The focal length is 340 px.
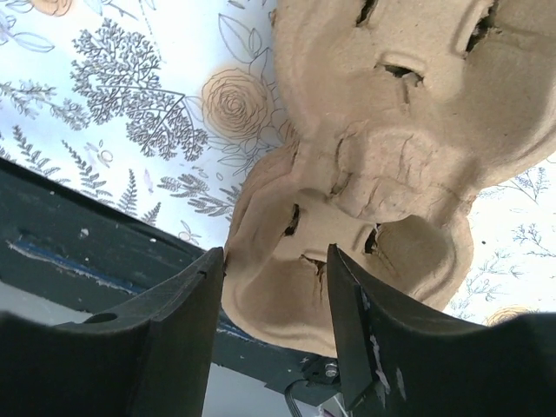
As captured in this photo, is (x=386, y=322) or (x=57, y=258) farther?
(x=57, y=258)

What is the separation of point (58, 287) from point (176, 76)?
0.713ft

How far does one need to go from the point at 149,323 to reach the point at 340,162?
0.282 ft

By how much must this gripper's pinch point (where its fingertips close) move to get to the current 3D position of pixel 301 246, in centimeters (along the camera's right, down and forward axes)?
(1.4, 0.0, 4.5)

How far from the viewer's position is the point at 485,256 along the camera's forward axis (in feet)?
0.76

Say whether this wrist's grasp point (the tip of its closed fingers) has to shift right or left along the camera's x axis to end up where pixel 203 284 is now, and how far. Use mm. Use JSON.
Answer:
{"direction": "left", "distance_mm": 22}

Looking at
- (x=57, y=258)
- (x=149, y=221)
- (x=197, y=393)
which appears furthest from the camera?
(x=57, y=258)

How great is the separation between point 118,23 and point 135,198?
105mm

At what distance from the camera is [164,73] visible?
18.1 cm

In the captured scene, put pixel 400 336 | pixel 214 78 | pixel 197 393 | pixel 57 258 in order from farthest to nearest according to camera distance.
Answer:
pixel 57 258, pixel 214 78, pixel 197 393, pixel 400 336

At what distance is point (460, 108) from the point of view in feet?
0.45

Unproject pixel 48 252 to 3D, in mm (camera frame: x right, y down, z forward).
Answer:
(-183, 32, 268)

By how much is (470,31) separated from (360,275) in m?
0.10

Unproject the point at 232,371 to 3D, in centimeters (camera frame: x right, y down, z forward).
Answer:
(-4.6, 15.8, 33.8)

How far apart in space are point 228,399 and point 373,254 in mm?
282

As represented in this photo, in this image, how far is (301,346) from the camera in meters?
0.18

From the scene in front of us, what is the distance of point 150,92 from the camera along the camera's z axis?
18.8cm

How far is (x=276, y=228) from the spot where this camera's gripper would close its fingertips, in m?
0.01

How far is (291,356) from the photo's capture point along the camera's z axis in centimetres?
31.4

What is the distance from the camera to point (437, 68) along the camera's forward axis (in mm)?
139

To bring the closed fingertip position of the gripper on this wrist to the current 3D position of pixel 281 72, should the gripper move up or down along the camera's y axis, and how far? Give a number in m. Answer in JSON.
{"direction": "up", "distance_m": 0.063}

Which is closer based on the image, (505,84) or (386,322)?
(386,322)

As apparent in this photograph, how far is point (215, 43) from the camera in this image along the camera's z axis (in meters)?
0.17

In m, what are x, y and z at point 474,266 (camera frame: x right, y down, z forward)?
(0.137, 0.038, 0.236)

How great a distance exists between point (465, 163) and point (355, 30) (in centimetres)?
6.5

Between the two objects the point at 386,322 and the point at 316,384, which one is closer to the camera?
the point at 386,322

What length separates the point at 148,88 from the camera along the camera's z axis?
0.19 metres
